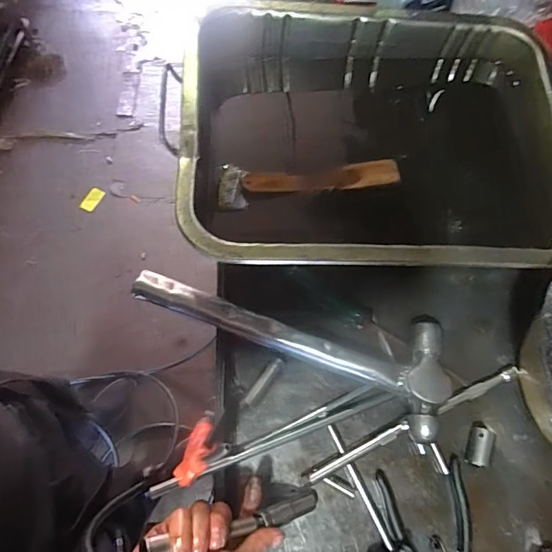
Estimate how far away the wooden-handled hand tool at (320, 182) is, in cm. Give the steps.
Opposite edges: (218, 186), (401, 179)
Actual size parallel to the image plane ~ 23.9 cm
Size in pixels = sqrt((401 - 218)**2 + (186 - 179)**2) = 183 px
Focal length ~ 440 px
Depth = focal length * actual size / size in pixels = 440 * 23.9 / 183 = 57.5 cm
